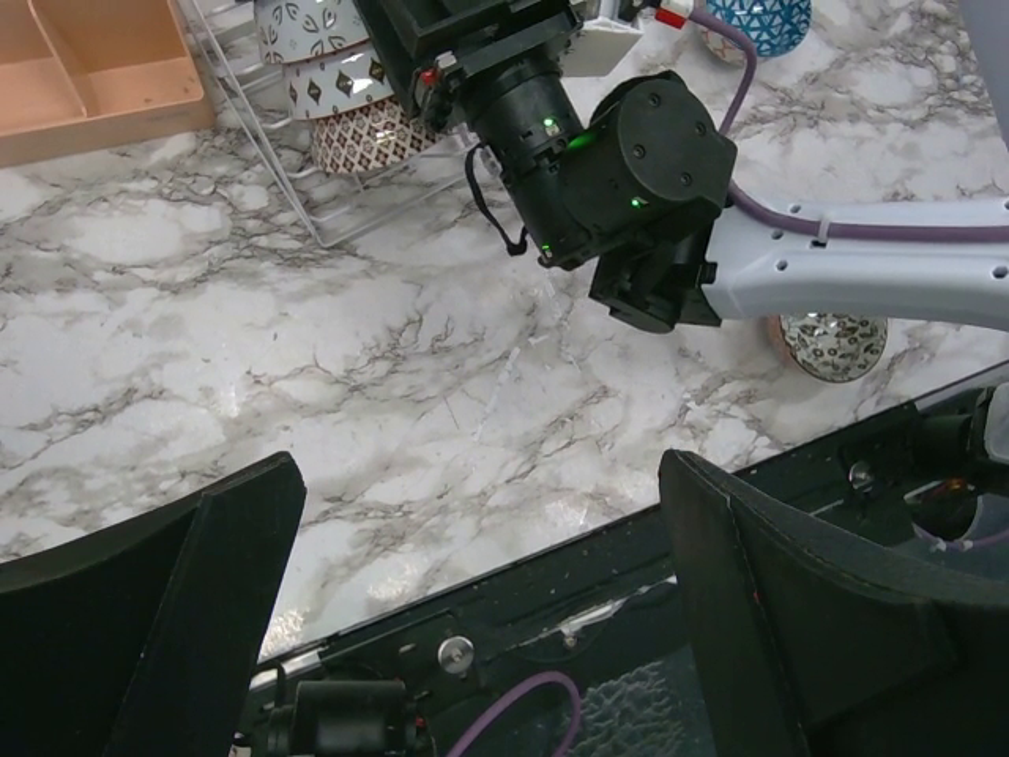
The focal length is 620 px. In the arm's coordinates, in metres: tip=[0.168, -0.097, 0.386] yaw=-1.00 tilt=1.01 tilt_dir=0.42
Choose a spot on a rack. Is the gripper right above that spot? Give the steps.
Rack: at (338, 208)
Spot straight below the gripper: (395, 461)
Offset right in the image ≈ -0.050 m
Offset up in the image ≈ 0.213 m
Image right, in the arm's axes = (cos(yaw), sin(yaw)) = (cos(-1.00), sin(-1.00)) = (0.540, -0.841)
Image up, in the arm's axes = (-sin(yaw), cos(yaw)) = (0.841, 0.540)
Move = offset right × image right + offset up × image up = -0.050 × (0.540, -0.841) + 0.213 × (0.841, 0.540) = (0.152, 0.157) m
New position = tip + move = (0.168, -0.097) + (0.152, 0.157) = (0.320, 0.060) m
Length of the move = √(0.152² + 0.157²) = 0.219 m
Lined up (within 0.02 m)? 0.219 ≥ 0.02, so no
